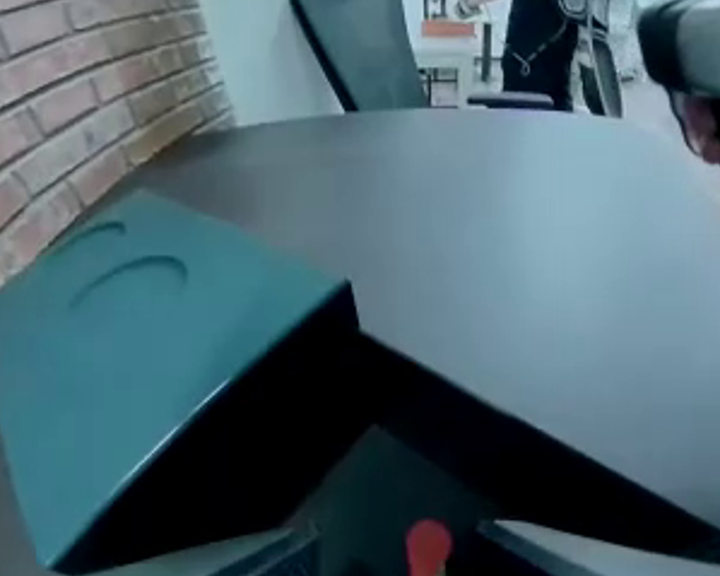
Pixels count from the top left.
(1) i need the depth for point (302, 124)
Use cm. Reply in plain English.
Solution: Its depth is about 58.8 cm.
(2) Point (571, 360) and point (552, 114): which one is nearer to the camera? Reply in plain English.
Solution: Point (571, 360), I think.
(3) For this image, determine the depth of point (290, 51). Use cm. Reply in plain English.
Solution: 70.7 cm, roughly.
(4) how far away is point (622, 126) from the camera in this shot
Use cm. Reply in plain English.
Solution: Point (622, 126) sits about 45.7 cm away.
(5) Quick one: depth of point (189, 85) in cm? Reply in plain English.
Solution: It's 66.6 cm away.
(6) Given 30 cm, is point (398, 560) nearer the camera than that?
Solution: yes
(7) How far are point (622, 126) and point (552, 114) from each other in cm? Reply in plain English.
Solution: Roughly 10.9 cm.
